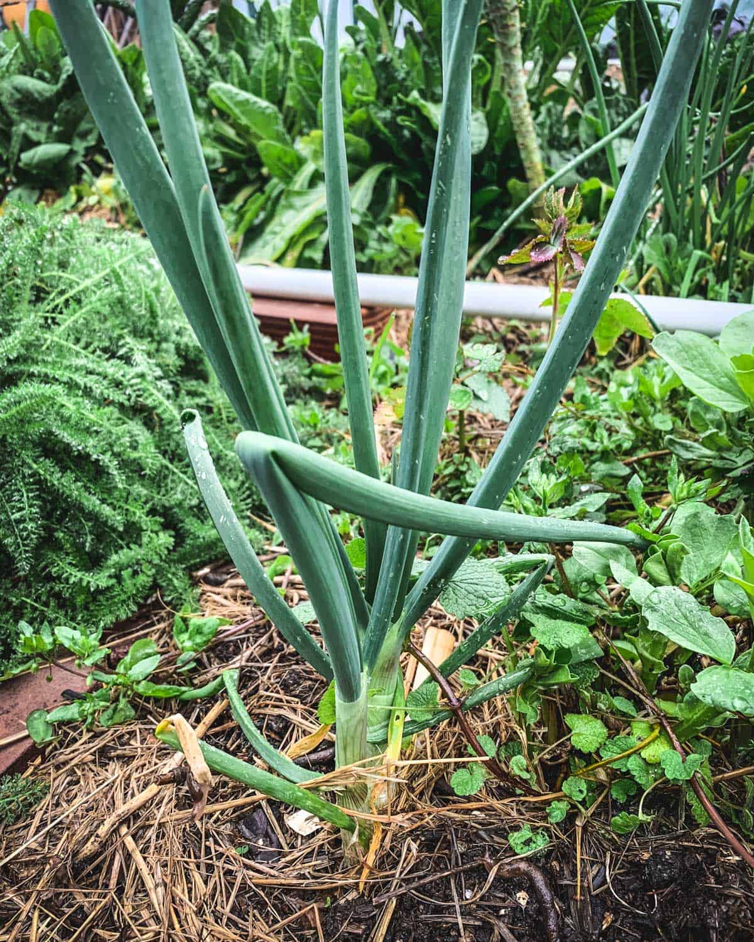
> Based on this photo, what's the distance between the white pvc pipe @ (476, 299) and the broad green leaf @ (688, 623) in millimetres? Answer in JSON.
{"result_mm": 599}
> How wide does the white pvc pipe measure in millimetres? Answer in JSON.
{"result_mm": 33}
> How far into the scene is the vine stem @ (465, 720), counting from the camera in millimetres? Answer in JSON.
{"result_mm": 512}
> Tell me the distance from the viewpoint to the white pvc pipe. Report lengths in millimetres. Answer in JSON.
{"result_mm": 995}
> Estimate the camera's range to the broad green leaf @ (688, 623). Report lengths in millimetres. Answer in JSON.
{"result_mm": 458}
